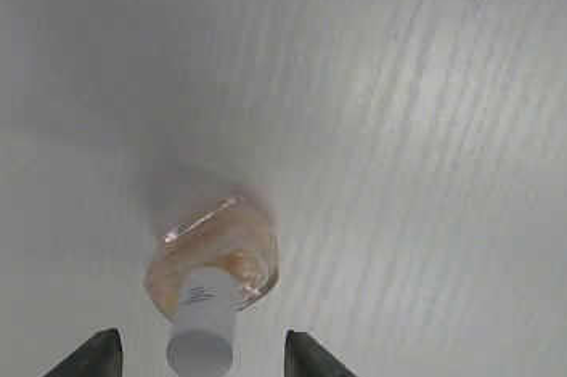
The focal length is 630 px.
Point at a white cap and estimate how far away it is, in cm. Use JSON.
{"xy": [209, 292], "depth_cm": 15.4}
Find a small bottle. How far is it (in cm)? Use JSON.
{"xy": [216, 262], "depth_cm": 16.5}
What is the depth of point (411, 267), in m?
0.201
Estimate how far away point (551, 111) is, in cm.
17.6
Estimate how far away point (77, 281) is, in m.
0.214
